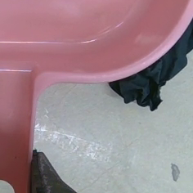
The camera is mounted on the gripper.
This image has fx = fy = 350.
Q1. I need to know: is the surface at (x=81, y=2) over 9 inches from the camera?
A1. no

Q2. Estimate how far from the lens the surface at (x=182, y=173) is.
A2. about 268 millimeters

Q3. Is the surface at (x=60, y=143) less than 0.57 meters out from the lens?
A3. yes

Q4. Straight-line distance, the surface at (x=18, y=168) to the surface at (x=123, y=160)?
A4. about 131 millimeters

